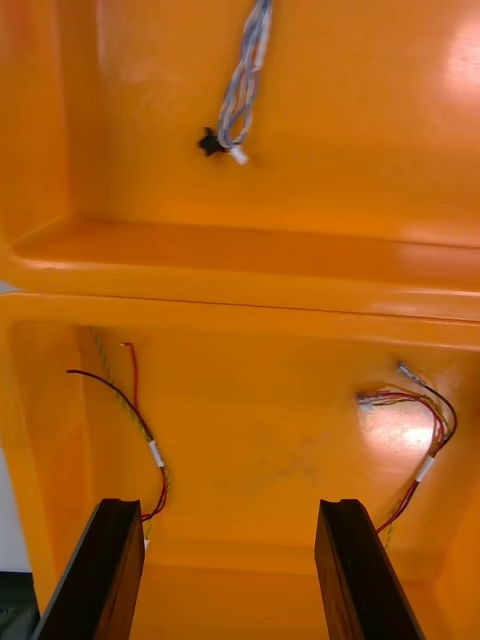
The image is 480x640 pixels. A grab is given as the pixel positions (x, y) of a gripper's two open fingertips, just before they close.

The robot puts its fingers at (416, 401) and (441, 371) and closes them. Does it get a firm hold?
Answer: Yes

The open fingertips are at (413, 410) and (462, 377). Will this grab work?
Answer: Yes

